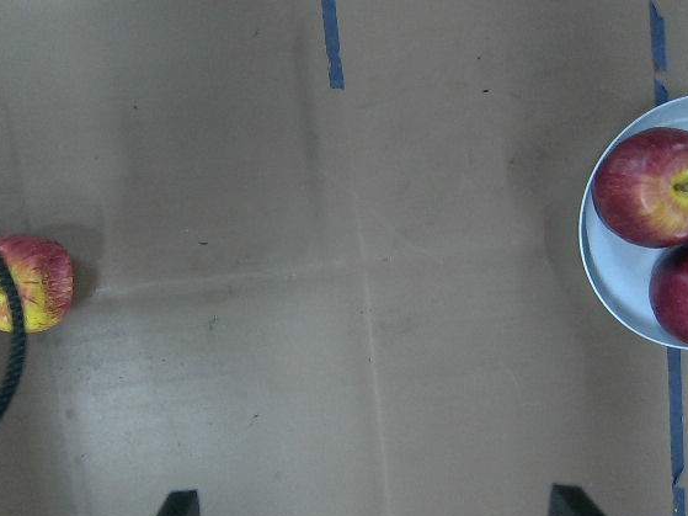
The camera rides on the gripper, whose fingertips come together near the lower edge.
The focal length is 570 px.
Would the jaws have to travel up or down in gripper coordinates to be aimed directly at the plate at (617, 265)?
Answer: up
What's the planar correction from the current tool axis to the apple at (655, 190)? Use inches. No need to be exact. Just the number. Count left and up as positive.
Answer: [-8, 4]
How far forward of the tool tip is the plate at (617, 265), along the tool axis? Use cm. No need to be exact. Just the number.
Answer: 27
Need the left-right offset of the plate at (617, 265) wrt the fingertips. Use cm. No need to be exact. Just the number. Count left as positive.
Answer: -20
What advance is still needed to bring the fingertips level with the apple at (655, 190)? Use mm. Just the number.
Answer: 205
